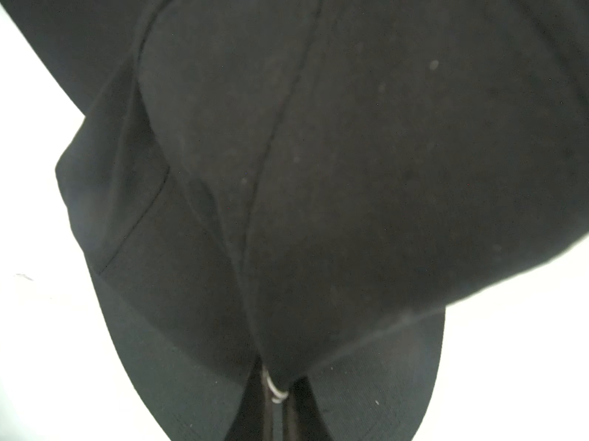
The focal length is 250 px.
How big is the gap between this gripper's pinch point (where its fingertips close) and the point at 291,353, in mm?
4

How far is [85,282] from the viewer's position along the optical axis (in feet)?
0.463

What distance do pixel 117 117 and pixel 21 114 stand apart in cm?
6.9

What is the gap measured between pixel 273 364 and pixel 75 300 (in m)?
0.139

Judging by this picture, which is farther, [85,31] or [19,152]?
[19,152]

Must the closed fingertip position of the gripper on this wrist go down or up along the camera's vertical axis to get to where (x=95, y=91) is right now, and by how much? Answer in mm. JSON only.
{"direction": "up", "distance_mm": 112}

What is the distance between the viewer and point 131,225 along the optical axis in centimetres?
13.2

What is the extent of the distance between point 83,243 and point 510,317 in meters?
0.232

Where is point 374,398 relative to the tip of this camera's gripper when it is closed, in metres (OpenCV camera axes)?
(0.045, 0.035, 0.031)

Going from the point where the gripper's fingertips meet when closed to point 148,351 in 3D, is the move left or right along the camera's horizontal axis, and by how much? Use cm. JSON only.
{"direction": "left", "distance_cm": 7.5}

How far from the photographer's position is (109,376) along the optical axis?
147mm

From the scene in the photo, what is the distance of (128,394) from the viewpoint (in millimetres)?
147

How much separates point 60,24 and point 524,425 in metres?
0.293

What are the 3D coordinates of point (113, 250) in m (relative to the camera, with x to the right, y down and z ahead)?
(-0.102, 0.016, 0.134)

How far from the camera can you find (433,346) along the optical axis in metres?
0.134

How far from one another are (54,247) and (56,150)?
54mm

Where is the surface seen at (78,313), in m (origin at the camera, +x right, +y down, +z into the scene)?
(-0.131, 0.053, 0.144)

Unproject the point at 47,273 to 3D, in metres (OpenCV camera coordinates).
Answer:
(-0.151, 0.030, 0.143)

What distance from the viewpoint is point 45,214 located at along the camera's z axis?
139mm

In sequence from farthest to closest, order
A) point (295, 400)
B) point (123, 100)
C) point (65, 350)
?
point (65, 350) → point (123, 100) → point (295, 400)

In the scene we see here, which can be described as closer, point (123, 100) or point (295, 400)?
point (295, 400)

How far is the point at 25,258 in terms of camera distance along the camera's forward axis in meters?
0.143

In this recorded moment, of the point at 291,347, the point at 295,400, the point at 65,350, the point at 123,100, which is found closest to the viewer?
the point at 295,400

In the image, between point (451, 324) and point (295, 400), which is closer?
point (295, 400)

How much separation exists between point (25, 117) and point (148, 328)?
136mm

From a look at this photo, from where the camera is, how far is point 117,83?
11.8cm

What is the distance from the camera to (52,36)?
112 millimetres
